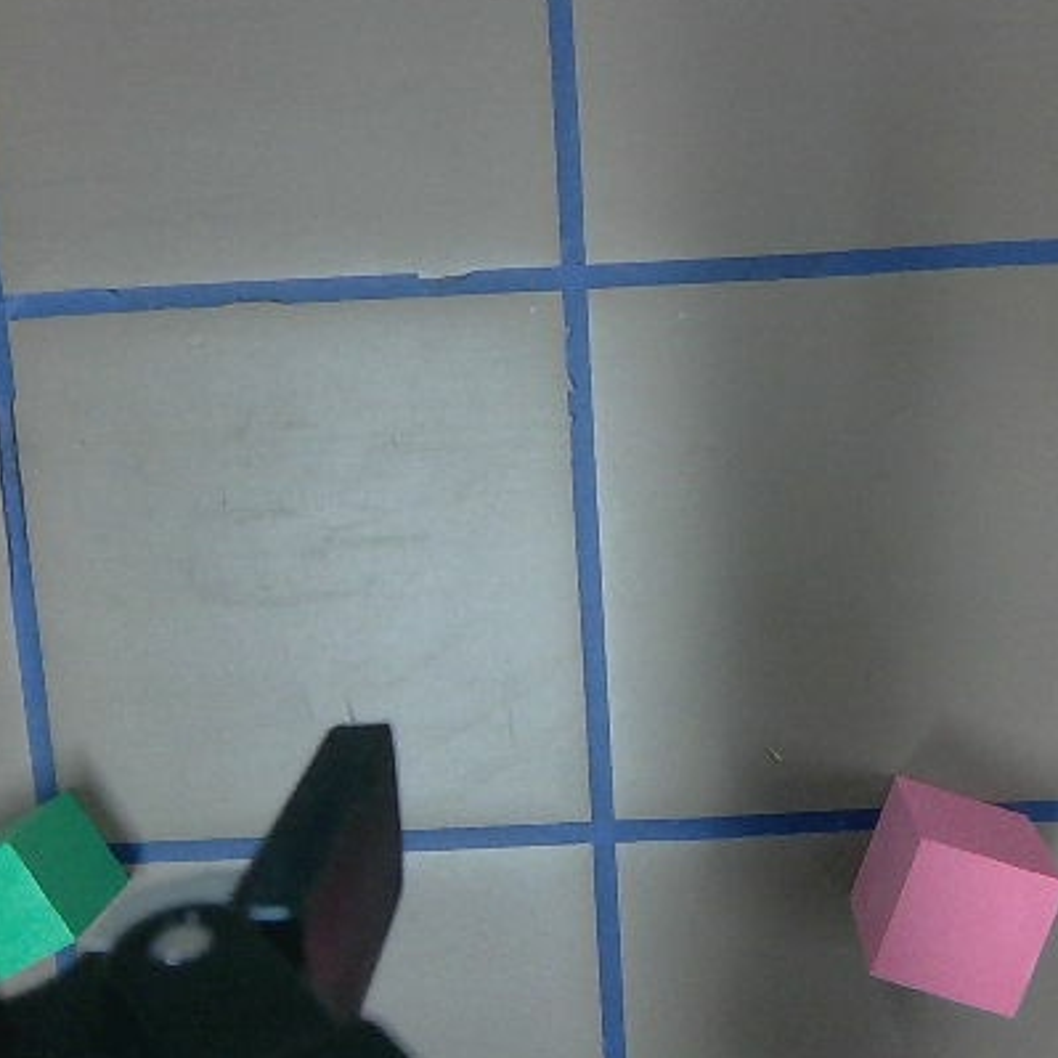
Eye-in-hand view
How broad is the pink cube at pixel 961,884? Reply in plain English.
Just about 0.076 m.

How far from the pink cube at pixel 961,884 is the green cube at pixel 30,886? Reply in plain English.
Around 0.365 m.

